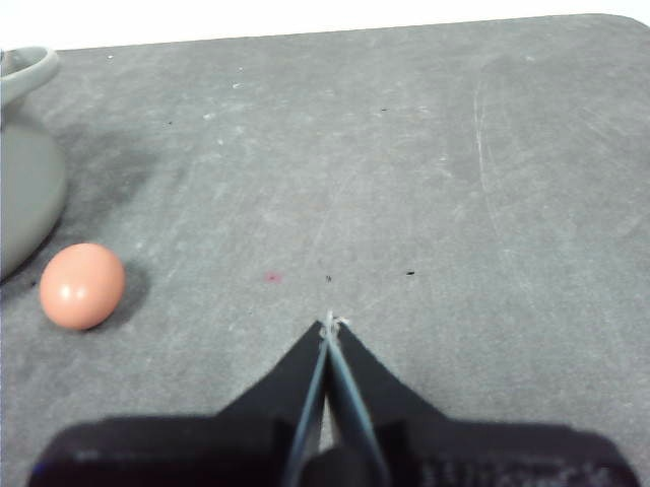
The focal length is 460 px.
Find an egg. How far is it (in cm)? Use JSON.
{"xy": [82, 285], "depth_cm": 25.1}
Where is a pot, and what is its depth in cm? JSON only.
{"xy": [25, 193], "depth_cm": 29.1}
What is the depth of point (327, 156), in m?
0.41
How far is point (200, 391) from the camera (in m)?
0.23
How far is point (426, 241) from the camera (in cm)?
31.1
